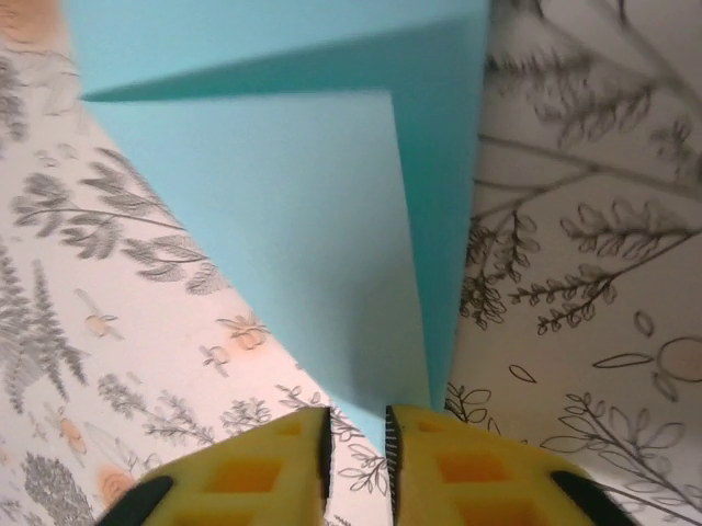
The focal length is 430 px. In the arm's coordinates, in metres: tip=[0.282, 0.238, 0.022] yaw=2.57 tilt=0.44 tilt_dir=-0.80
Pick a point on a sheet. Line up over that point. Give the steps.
Sheet: at (263, 241)
Where the gripper would land: (378, 396)
Offset right in the image: about -0.028 m
Offset up in the image: about 0.036 m
Image right, in the arm's axes = (cos(yaw), sin(yaw)) = (cos(2.57), sin(2.57)) = (-0.841, 0.541)
Image up, in the arm's axes = (-sin(yaw), cos(yaw)) = (-0.541, -0.841)
Move = offset right * image right + offset up * image up = -0.028 * (-0.841, 0.541) + 0.036 * (-0.541, -0.841) = (0.004, -0.045) m
New position = tip + move = (0.282, 0.238) + (0.004, -0.045) = (0.286, 0.193) m
Distance to move = sqrt(0.004^2 + (-0.045)^2) = 0.045 m
Lined up already (within 0.02 m)? 0.045 >= 0.02, so no
